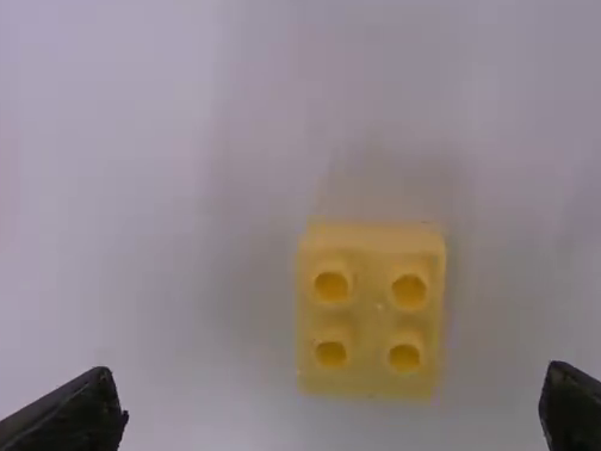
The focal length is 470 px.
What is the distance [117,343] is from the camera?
5.44 inches

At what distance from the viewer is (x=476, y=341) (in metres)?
0.121

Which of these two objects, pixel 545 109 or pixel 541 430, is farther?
pixel 541 430

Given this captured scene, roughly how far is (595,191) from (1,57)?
14.7 cm

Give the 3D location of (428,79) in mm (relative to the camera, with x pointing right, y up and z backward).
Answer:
(29, 33, -104)

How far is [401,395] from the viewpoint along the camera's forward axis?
0.104 meters

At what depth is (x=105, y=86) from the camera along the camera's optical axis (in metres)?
0.116

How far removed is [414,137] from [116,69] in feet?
0.241

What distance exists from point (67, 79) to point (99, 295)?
0.058 metres

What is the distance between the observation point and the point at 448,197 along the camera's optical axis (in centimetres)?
11.1

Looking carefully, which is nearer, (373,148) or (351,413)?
(373,148)

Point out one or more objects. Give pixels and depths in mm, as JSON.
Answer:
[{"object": "loose yellow block", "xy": [371, 312], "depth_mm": 99}]

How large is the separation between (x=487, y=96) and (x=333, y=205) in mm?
44

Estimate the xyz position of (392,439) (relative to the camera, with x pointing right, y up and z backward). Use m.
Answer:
(0.027, -0.062, -0.134)

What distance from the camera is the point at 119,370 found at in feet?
0.462

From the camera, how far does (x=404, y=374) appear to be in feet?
0.330

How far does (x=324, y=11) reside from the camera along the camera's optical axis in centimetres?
10.3
